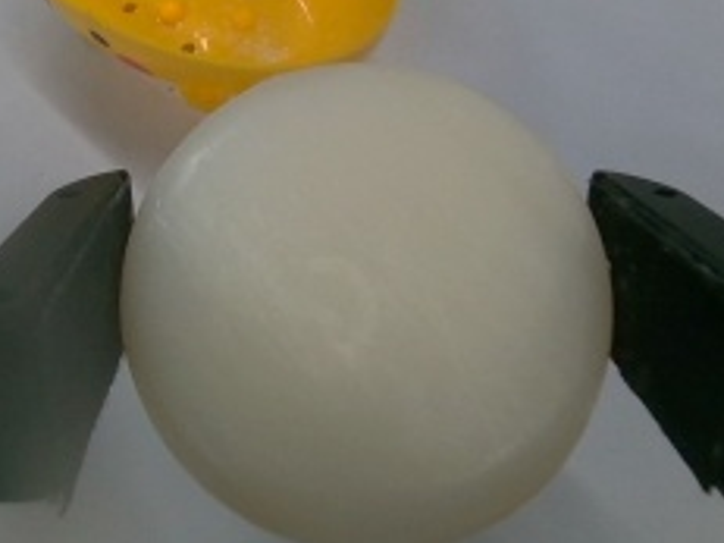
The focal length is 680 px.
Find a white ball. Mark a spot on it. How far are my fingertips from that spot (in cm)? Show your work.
Where the fingertips would meet: pixel (353, 224), depth: about 11.2 cm
White ball: pixel (368, 290), depth: about 7.3 cm
Ahead = object depth - fingertip depth = 7.3 - 11.2 = -3.9 cm
Right of the fingertips: about -0.1 cm
Down from the fingertips: about 0.4 cm
Straight-line distance = sqrt(ahead^2 + right^2 + down^2) = sqrt((-3.9)^2 + (-0.1)^2 + 0.4^2) = 3.9 cm
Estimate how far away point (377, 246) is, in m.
0.07
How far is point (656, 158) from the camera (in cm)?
18.5
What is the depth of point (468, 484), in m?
0.07
